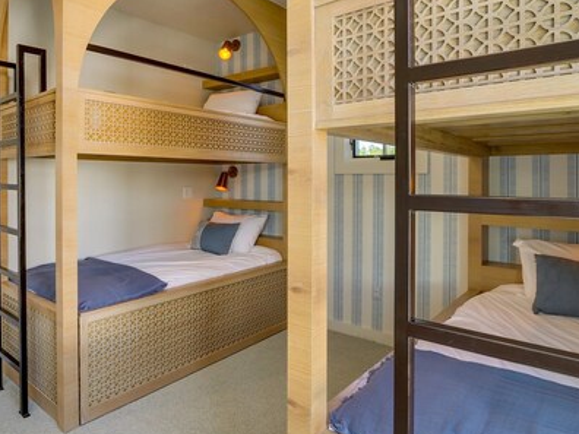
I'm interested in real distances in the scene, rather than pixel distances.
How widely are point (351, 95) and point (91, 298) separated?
1907 millimetres

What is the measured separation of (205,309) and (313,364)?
72.3 inches

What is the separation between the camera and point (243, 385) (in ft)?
9.44

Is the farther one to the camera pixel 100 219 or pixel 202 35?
pixel 202 35

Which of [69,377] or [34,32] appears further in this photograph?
[34,32]

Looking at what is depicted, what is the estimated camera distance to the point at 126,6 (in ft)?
11.2

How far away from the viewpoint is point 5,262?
9.28 feet

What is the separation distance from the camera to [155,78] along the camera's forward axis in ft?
12.8

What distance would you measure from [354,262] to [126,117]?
2.36 metres

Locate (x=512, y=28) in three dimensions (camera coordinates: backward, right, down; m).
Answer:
(-0.98, 0.49, -0.43)

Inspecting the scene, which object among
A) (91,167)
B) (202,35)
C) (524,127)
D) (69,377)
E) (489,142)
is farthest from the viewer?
(202,35)

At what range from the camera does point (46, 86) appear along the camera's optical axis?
2.87 meters

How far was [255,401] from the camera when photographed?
2.70 metres

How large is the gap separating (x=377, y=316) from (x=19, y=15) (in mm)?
3749

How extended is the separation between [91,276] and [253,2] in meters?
2.43

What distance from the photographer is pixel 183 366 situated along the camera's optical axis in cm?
292

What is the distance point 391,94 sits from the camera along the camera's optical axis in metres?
1.14

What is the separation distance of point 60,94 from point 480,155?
2.62m

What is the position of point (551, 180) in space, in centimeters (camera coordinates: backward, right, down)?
(-299, 167, -26)

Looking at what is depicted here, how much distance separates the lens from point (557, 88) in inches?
37.8

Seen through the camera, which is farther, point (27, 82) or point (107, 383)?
point (27, 82)

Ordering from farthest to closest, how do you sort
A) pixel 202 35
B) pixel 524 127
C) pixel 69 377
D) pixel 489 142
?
pixel 202 35 > pixel 489 142 > pixel 69 377 > pixel 524 127

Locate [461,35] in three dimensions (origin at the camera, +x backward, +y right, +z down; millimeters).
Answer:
(-1028, 401, -435)
